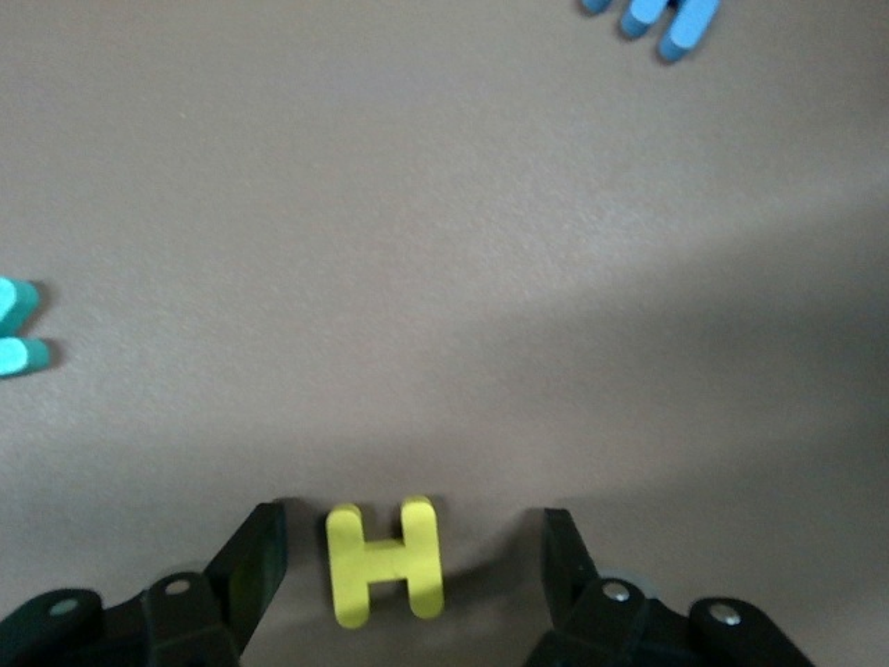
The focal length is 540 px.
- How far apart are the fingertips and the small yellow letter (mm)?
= 26
